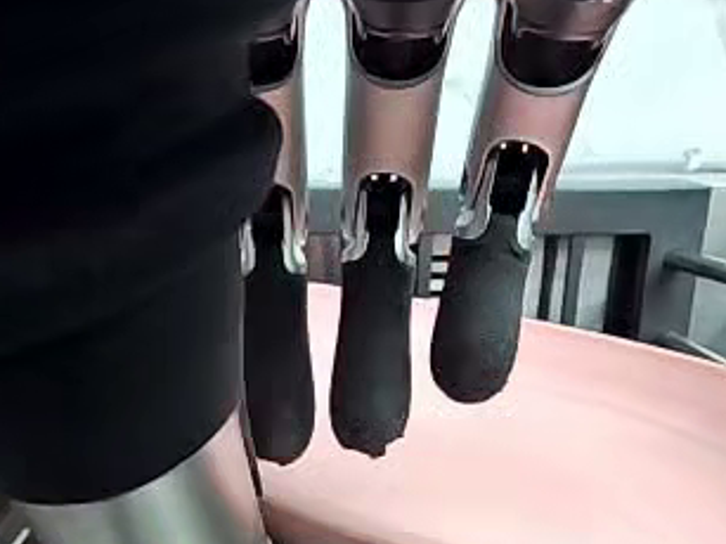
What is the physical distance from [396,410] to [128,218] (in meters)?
0.086

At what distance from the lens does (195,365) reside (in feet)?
0.197

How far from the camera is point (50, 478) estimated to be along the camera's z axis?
58mm

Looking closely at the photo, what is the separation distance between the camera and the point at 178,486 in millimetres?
64

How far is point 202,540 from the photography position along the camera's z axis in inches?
2.70

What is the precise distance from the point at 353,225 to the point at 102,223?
0.087 m

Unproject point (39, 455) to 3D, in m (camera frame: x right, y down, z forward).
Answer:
(-0.027, 0.015, 0.056)

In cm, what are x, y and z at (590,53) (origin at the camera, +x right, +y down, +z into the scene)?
(3.1, -3.0, 11.1)

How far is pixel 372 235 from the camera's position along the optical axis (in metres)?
0.134

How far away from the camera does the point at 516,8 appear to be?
4.03 inches

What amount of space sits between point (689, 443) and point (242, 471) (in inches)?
7.03

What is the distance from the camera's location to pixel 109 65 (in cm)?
4.7

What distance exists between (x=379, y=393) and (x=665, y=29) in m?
0.426

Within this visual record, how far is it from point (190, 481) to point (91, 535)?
11mm

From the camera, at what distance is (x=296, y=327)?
0.411 feet

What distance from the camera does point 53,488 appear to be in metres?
0.059

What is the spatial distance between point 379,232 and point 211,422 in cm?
7.4

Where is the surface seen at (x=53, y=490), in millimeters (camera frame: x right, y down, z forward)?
(-27, 19, 59)
